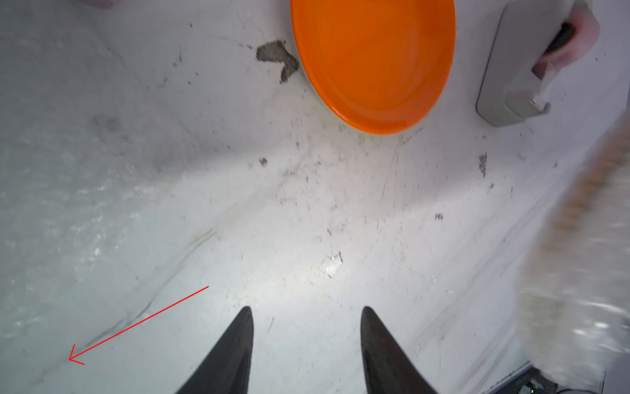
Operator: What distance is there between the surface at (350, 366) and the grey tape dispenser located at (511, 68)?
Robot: 33.0 centimetres
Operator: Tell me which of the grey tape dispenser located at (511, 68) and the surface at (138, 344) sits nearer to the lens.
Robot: The surface at (138, 344)
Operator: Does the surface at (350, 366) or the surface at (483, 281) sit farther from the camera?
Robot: The surface at (483, 281)
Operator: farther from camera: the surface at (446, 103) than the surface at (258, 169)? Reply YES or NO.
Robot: YES
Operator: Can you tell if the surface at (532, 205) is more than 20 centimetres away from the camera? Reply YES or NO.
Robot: YES
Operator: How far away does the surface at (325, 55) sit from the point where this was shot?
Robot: 16.9 centimetres
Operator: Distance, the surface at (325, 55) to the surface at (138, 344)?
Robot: 24.4 centimetres
